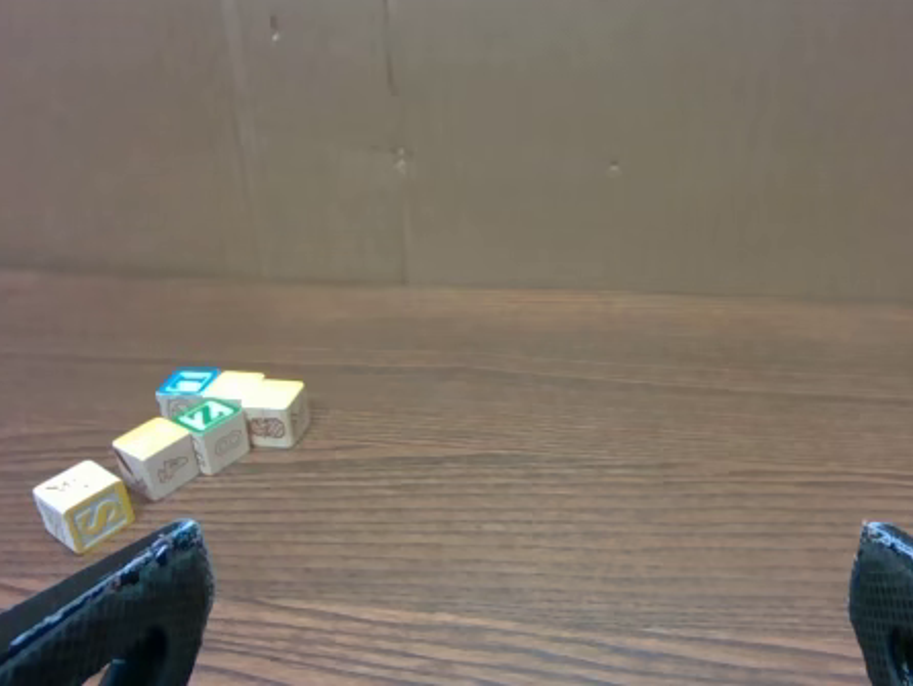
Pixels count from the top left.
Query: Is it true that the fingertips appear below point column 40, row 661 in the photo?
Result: No.
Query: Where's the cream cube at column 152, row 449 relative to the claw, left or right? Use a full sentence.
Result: From the hand's current position, the cream cube at column 152, row 449 is to the left.
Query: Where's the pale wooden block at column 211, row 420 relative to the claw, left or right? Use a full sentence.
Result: From the hand's current position, the pale wooden block at column 211, row 420 is to the left.
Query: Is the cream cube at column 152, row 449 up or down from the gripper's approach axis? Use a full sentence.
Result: To aim directly at the cream cube at column 152, row 449, the end effector must shift, in its own frame, down.
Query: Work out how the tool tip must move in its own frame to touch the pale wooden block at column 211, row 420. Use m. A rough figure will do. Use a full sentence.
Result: The TCP reaches the pale wooden block at column 211, row 420 after a tool-frame translation of 0.19 m left, 0.15 m down and 0.26 m forward.
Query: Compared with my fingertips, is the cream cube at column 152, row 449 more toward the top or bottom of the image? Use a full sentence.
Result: The cream cube at column 152, row 449 is nearer the top of the image than the fingertips.
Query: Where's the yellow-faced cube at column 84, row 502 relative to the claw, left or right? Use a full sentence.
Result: From the hand's current position, the yellow-faced cube at column 84, row 502 is to the left.
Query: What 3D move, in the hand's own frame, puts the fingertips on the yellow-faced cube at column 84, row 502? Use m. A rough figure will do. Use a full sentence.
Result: The hand-frame displacement from the fingertips to the yellow-faced cube at column 84, row 502 is 0.22 m left, 0.15 m down and 0.19 m forward.
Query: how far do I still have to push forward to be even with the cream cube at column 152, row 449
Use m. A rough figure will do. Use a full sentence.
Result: The gripper's remaining advance to be level with the cream cube at column 152, row 449 is 0.23 m.
